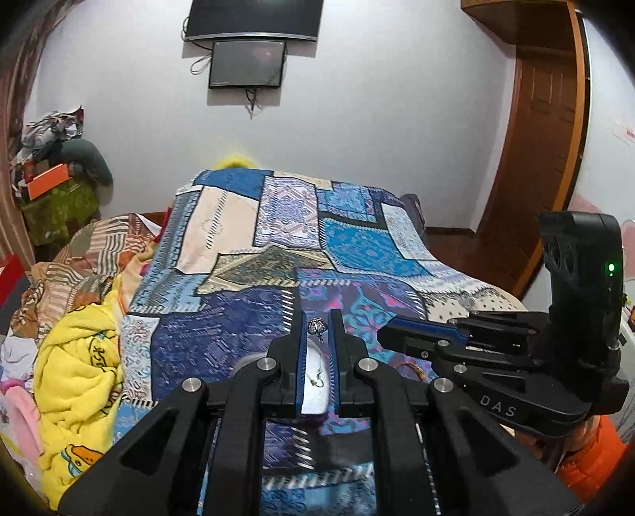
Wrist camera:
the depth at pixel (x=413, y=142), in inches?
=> ~58.1 inches.
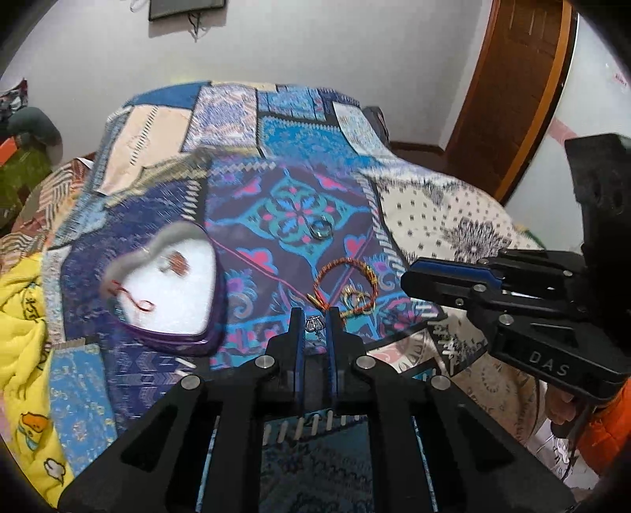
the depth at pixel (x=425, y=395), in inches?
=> ~2.5 inches.
